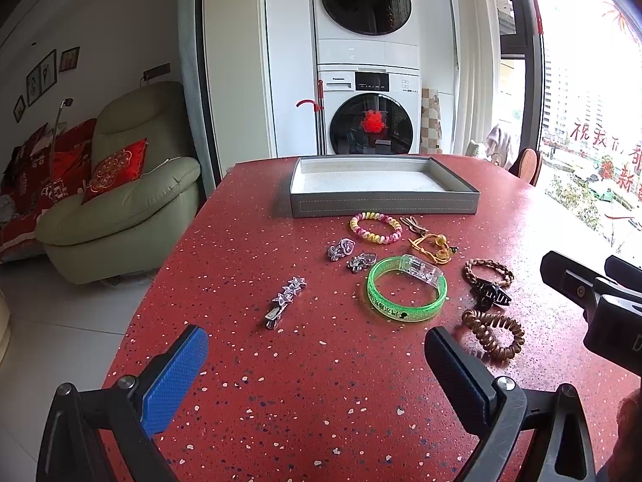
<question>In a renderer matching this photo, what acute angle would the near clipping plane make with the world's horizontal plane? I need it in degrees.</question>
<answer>58</answer>
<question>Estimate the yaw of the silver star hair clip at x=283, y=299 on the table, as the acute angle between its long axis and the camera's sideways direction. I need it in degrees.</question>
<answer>63</answer>
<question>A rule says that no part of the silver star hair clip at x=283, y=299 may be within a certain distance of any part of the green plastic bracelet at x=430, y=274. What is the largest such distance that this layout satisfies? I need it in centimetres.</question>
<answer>5.9</answer>
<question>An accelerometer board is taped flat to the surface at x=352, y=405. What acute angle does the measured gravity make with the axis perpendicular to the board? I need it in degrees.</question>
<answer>0</answer>
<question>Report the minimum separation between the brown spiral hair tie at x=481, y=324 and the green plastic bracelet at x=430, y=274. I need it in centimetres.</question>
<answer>2.1</answer>
